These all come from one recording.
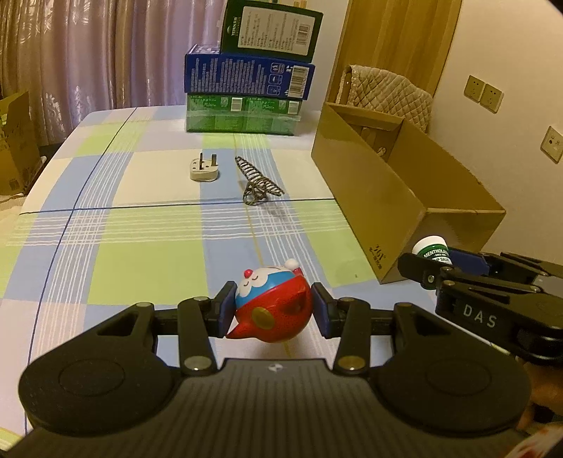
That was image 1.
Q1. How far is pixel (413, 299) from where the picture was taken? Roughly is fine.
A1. I'd say 32 cm.

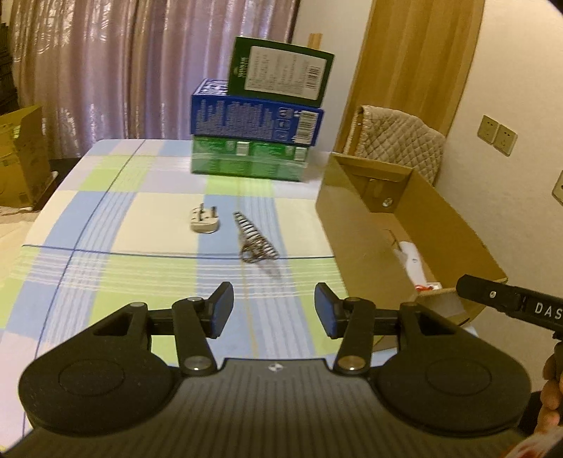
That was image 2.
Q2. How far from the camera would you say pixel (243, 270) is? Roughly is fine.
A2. It's about 39 cm away.

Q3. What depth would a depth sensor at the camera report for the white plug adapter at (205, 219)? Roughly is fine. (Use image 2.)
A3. About 44 cm.

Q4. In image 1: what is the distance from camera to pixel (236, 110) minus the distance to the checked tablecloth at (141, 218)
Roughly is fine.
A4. 20 cm.

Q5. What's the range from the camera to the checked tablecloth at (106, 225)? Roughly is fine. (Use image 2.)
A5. I'd say 40 cm.

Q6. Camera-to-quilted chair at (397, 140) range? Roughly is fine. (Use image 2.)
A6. Depth: 78 cm.

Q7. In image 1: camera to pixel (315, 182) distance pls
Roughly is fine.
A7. I'd estimate 48 cm.

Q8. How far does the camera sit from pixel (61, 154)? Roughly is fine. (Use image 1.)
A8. It's 43 cm away.

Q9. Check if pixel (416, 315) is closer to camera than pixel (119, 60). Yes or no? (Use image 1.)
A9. Yes

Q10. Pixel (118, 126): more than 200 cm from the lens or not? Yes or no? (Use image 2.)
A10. No

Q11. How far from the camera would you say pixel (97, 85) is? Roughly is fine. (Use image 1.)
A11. Its depth is about 112 cm.

